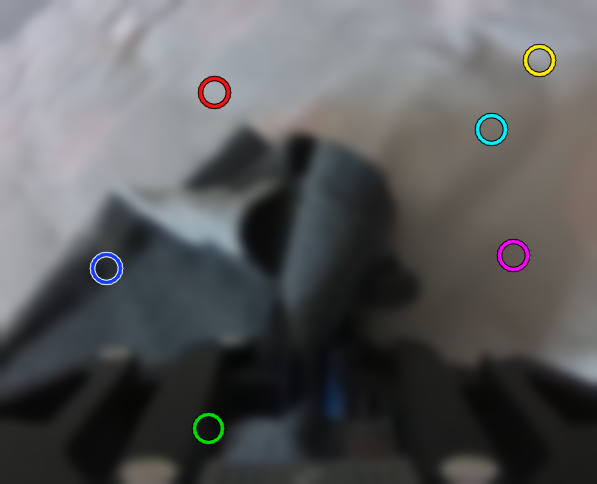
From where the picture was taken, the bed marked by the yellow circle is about 22.5 centimetres away.
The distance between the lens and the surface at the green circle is 7.2 centimetres.
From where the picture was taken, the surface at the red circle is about 32.9 centimetres away.
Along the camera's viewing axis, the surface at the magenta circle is 17.5 centimetres out.
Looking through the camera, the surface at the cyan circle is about 21.3 centimetres away.
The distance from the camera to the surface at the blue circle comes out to 24.1 centimetres.
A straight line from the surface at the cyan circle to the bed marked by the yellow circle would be 5.0 centimetres long.
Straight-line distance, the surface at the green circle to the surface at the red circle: 28.6 centimetres.
